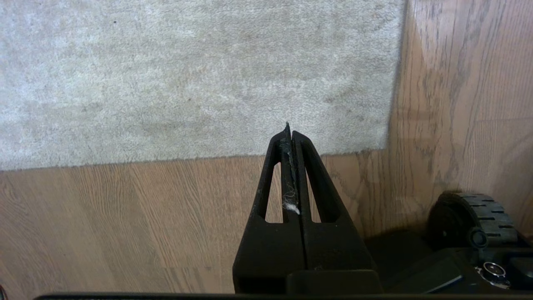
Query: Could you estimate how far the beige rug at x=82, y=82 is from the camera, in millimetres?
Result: about 450 millimeters
